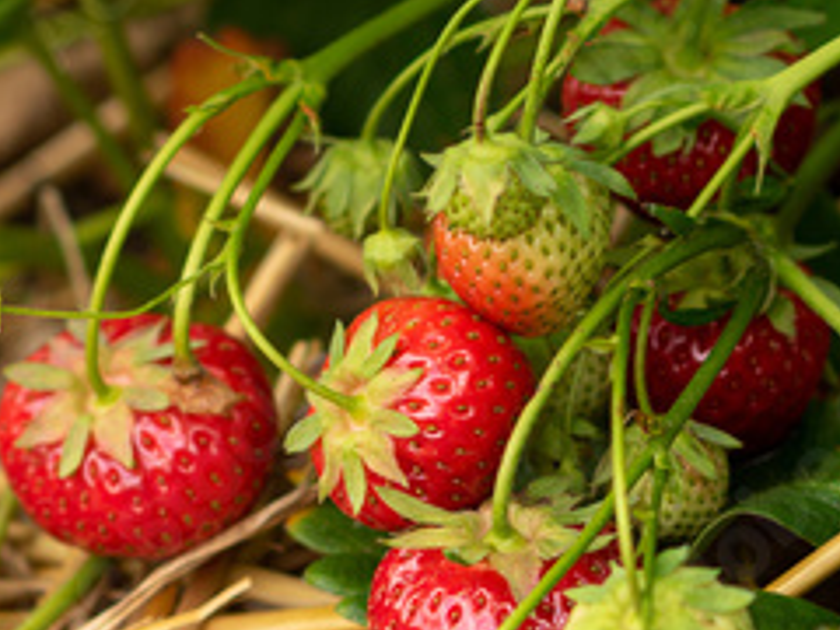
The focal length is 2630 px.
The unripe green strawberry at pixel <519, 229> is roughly 2.2 centimetres across.
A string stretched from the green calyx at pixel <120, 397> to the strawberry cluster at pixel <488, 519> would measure 6.0 centimetres.
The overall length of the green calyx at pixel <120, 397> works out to 2.7 centimetres.
